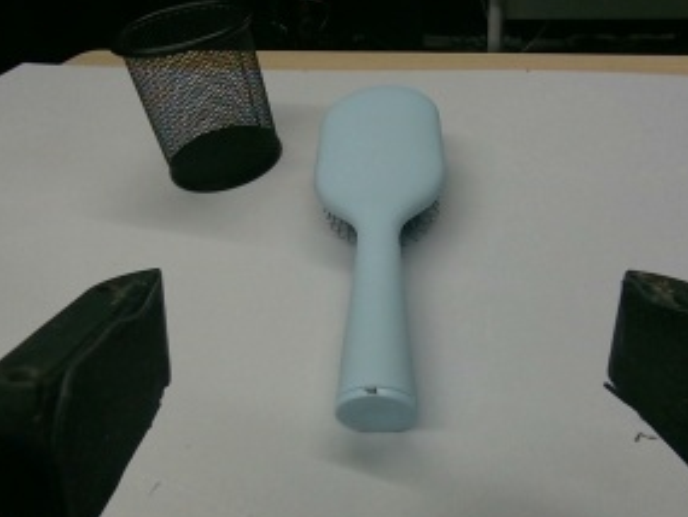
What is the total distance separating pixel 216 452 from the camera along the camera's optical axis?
0.21 m

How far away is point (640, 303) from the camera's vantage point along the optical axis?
0.276 feet

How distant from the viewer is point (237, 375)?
0.770 ft

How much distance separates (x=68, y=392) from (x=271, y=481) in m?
0.15

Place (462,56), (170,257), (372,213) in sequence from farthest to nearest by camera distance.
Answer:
(462,56) > (170,257) > (372,213)

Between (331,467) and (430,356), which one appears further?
(430,356)

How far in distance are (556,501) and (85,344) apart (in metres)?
0.17

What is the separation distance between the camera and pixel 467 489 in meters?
0.18

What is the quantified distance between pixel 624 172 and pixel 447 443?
7.94 inches

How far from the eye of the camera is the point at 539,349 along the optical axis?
22.2cm

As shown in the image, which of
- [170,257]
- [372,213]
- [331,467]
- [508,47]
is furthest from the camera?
[508,47]

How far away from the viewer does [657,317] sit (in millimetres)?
81

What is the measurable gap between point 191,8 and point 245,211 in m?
0.15

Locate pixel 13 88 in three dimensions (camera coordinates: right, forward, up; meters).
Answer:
(-0.368, 0.578, 0.189)

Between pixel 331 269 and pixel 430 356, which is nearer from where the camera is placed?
pixel 430 356

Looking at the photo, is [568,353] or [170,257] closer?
[568,353]

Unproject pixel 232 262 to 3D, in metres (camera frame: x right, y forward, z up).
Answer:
(-0.062, 0.295, -0.002)

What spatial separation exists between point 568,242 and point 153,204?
260 mm

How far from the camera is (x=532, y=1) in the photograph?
1520mm

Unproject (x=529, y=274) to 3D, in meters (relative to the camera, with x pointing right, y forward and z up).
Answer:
(0.090, 0.255, -0.008)

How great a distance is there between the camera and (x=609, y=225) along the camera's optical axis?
0.27 metres

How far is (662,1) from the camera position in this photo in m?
1.39

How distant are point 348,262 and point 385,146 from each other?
0.07m
